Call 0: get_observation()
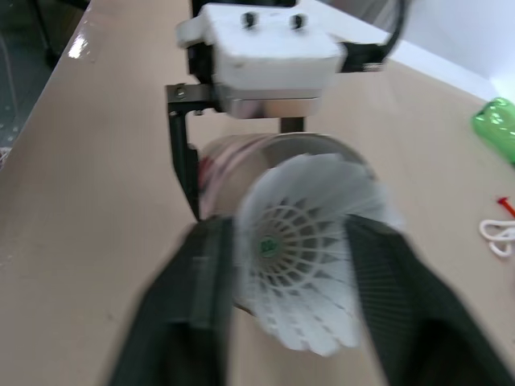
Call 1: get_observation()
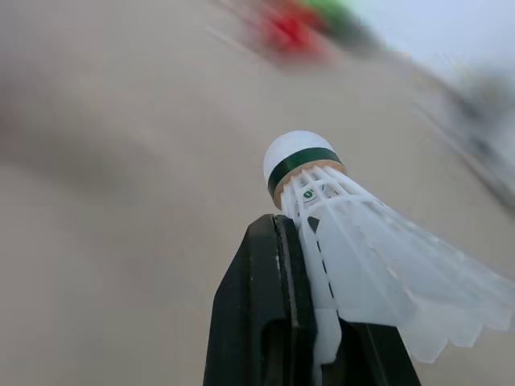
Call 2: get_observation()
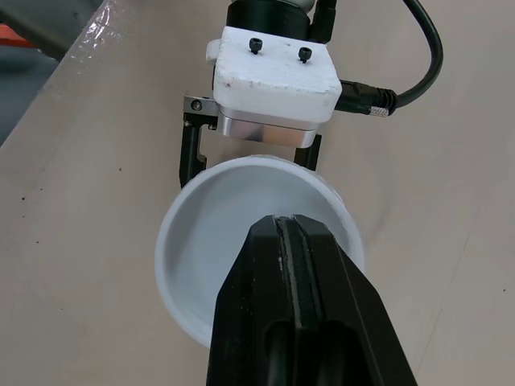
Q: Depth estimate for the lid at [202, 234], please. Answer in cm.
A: Looks like 11.0 centimeters.
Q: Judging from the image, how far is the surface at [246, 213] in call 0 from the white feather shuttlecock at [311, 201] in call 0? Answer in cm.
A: I'd say 3.1 centimeters.
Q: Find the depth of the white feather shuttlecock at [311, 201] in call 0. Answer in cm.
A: Approximately 12.0 centimeters.
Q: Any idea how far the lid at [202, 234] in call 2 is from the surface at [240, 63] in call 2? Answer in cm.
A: approx 6.2 centimeters
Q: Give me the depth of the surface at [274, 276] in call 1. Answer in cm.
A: About 6.2 centimeters.
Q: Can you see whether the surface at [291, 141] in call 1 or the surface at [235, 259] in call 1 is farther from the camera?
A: The more distant is the surface at [291, 141] in call 1.
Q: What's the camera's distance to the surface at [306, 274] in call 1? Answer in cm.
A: Estimated at 6.5 centimeters.
